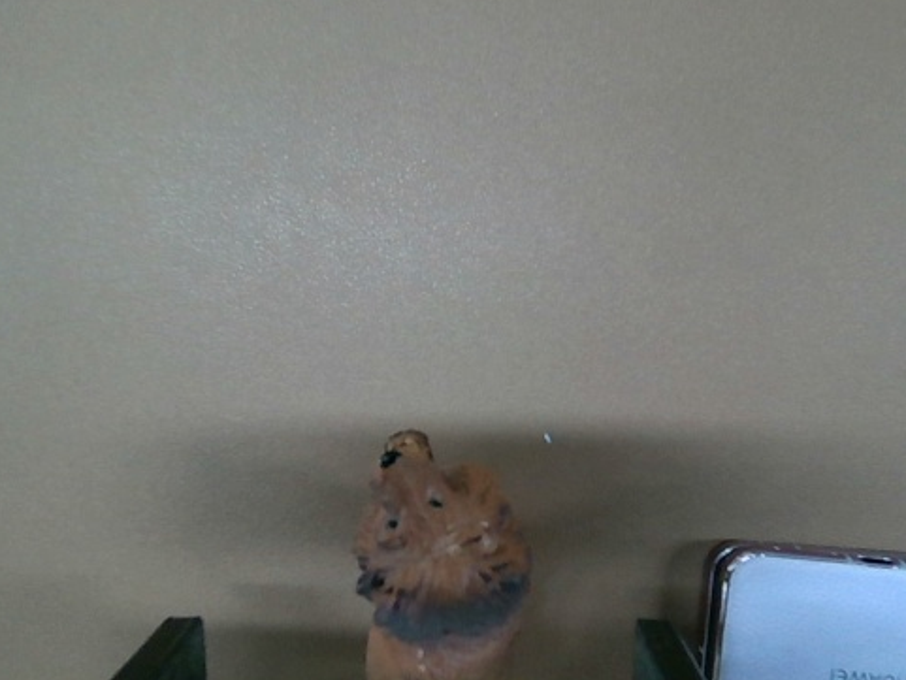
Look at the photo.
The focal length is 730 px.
Measured left/right from the fingertips, the lion statue at (437,626) sits 0.5 centimeters to the right.
The estimated depth of the lion statue at (437,626) from the camera is 13.0 centimeters.
